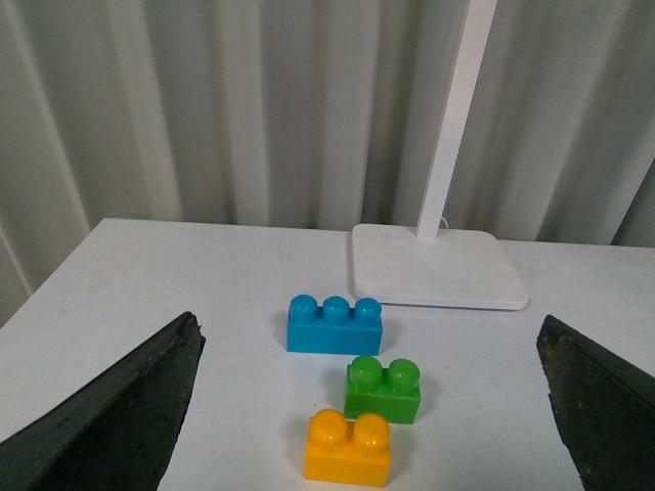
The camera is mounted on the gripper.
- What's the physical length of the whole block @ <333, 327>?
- My estimate is 94 millimeters.
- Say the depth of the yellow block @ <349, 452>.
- It's about 296 millimeters away.
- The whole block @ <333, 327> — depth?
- 405 millimeters or so.
